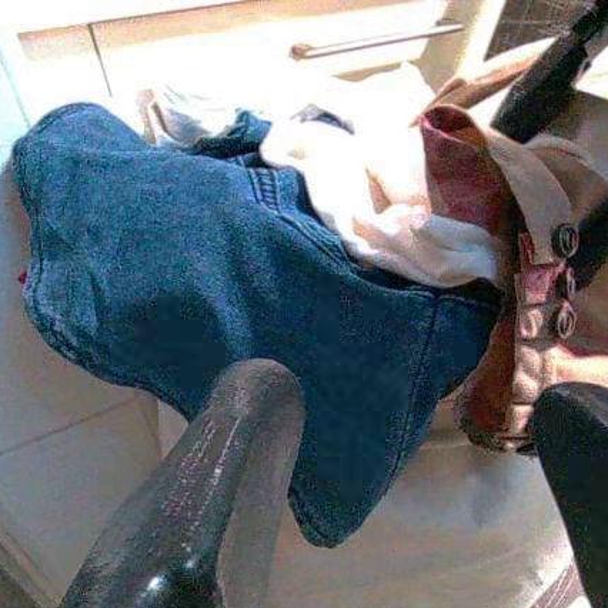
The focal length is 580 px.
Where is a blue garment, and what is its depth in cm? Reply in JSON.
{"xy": [180, 264], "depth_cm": 23.0}
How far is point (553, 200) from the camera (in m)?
0.180
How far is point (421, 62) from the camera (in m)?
0.648
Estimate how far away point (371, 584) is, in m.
0.349
